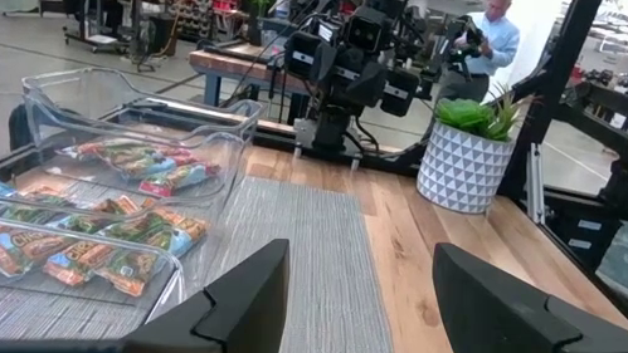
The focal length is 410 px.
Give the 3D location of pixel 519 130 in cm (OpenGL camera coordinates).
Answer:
(37.4, 8.5, -72.6)

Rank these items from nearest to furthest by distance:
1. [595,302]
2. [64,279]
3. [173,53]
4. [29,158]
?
[64,279] < [595,302] < [29,158] < [173,53]

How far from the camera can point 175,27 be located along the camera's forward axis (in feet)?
16.12

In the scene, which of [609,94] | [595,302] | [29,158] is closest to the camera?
[595,302]

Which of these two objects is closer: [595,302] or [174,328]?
[174,328]

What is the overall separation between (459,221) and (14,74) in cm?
451.6

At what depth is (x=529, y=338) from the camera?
65 millimetres

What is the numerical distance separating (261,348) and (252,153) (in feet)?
2.14

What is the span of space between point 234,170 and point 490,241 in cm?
37.9

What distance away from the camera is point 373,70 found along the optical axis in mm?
552

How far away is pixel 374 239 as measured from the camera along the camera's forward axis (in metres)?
0.50

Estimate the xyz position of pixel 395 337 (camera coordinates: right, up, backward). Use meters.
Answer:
(0.071, -0.140, -0.344)

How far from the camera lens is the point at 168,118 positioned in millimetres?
783

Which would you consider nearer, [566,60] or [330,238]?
[330,238]

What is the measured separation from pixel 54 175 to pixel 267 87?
1430mm

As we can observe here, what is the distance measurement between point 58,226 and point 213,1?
5.02m

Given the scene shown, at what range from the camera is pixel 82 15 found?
506.6 centimetres

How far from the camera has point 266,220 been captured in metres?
0.49

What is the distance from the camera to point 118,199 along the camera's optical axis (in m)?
0.44

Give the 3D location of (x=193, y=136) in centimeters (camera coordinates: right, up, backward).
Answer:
(-20.6, 6.8, -70.9)

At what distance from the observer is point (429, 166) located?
0.67 metres

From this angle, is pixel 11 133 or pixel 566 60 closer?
pixel 11 133

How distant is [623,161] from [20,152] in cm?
103.0
